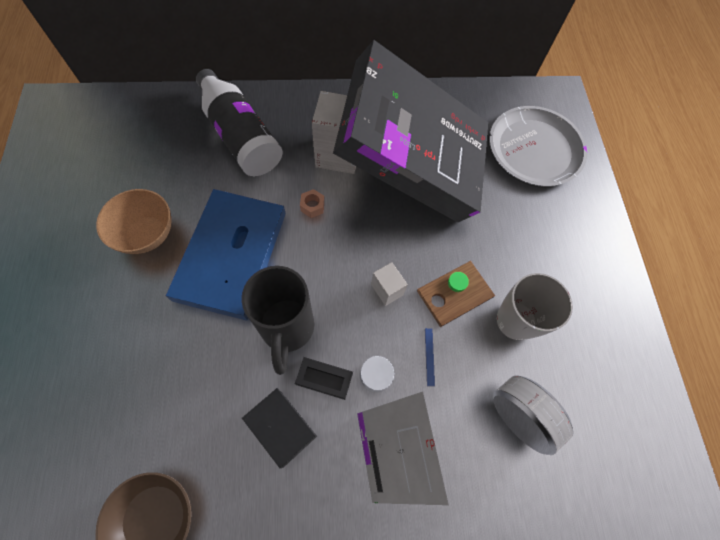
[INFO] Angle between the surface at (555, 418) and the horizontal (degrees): 14 deg
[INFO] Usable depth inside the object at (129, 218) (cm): 3.8 centimeters
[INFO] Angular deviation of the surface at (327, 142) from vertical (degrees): 0 deg
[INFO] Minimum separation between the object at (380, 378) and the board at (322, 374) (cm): 0.9 centimeters
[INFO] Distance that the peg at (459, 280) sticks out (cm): 0.9 centimeters
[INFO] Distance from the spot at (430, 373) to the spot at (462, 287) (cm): 11.8 centimeters
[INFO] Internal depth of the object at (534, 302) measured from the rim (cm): 7.8 centimeters
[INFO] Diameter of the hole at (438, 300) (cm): 1.9 centimeters
